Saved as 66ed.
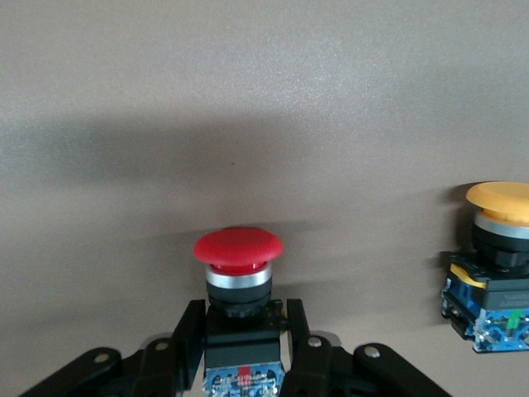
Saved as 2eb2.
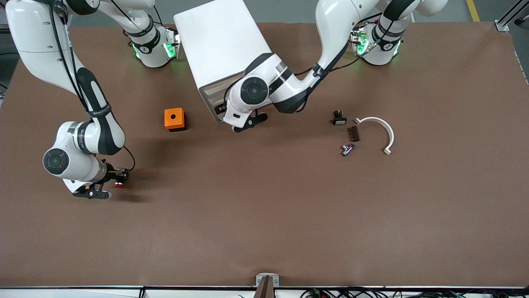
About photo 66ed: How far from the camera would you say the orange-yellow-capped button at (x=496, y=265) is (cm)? It's about 14.0 centimeters away.
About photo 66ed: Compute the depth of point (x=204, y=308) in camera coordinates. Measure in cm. 15.7 centimeters or so.
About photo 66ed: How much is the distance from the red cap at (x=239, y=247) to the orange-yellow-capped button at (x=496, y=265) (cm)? 11.4 centimeters or so.
